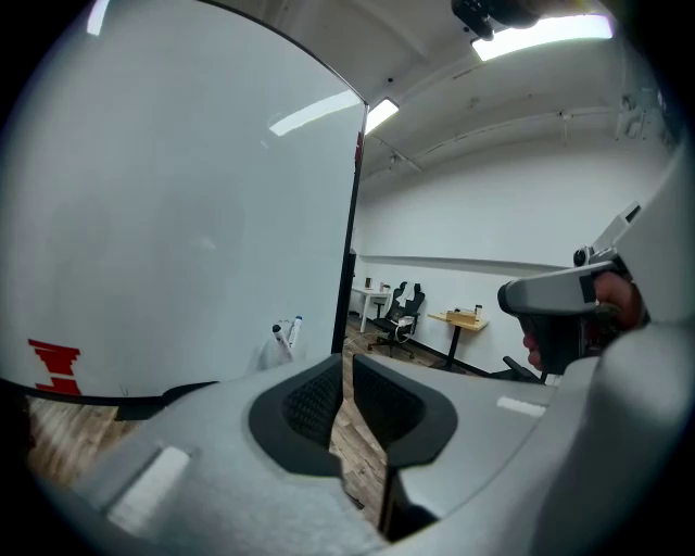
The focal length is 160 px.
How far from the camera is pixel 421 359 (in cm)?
218.8

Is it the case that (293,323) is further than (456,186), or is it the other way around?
(456,186)

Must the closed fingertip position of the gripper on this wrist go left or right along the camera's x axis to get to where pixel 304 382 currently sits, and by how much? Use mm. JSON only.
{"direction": "left", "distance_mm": 29}

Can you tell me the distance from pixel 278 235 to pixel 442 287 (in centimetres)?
265.7

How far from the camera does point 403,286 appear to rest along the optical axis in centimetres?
295.7

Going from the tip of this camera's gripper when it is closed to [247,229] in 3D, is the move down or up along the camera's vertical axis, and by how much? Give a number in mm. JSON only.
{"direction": "up", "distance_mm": 137}

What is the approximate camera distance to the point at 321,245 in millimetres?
401

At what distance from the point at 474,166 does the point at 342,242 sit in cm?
289.9

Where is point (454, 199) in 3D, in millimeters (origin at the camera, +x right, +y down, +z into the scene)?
(1710, -1211, 2185)

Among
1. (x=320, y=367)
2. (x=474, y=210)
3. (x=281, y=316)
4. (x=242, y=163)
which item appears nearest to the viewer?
(x=320, y=367)

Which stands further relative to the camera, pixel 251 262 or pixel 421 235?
pixel 421 235

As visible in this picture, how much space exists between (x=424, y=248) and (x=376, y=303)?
4.140 feet

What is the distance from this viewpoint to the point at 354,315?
12.908ft

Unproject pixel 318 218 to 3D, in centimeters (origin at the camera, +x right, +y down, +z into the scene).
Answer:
(-6.7, -13.7, 38.1)

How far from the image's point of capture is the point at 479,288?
6.228ft

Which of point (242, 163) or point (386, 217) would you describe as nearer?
point (242, 163)

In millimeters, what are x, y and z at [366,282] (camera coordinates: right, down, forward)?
(469, 175, 3823)

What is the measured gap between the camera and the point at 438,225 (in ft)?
7.979

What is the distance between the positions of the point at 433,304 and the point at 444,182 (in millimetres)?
2058

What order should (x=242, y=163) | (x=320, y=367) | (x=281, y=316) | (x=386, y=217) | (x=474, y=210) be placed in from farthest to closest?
(x=386, y=217), (x=474, y=210), (x=281, y=316), (x=242, y=163), (x=320, y=367)

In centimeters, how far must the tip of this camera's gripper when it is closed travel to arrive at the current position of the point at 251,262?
26.5

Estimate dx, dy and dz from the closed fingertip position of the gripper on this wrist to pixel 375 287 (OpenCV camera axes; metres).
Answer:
(0.640, 0.214, 3.548)

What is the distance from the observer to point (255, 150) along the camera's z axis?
0.242m

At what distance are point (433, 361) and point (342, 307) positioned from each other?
2.454 meters

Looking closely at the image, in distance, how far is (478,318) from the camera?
5.555ft

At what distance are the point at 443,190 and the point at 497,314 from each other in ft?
6.813

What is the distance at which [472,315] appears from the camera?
1601mm
